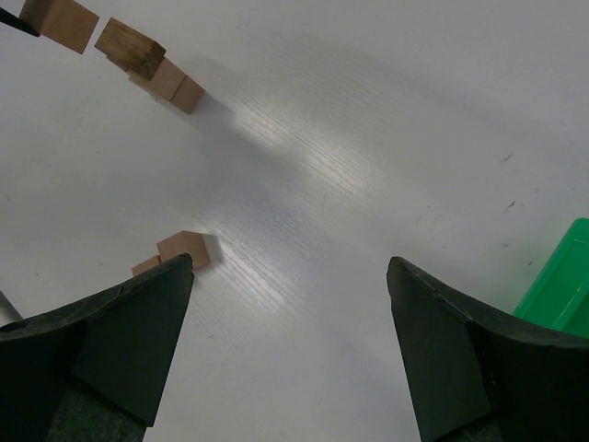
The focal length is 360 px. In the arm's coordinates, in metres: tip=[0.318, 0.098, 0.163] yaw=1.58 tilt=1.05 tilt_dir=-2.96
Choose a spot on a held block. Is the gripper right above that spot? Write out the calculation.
Held block: at (60, 20)
Going straight down, the gripper lands at: (353, 269)
Error right in the image ≈ -0.168 m
Error up in the image ≈ 0.162 m
Image right, in the arm's axes = (cos(yaw), sin(yaw)) = (cos(1.58), sin(1.58)) = (-0.009, 1.000)
Image up, in the arm's axes = (-sin(yaw), cos(yaw)) = (-1.000, -0.009)
Move = error right × image right + error up × image up = -0.168 × (-0.009, 1.000) + 0.162 × (-1.000, -0.009) = (-0.160, -0.169) m
Goal = tip + move = (0.318, 0.098) + (-0.160, -0.169) = (0.158, -0.071) m
Length of the move = √((-0.160)² + (-0.169)²) = 0.233 m
Lined up (within 0.02 m)? 0.233 ≥ 0.02, so no
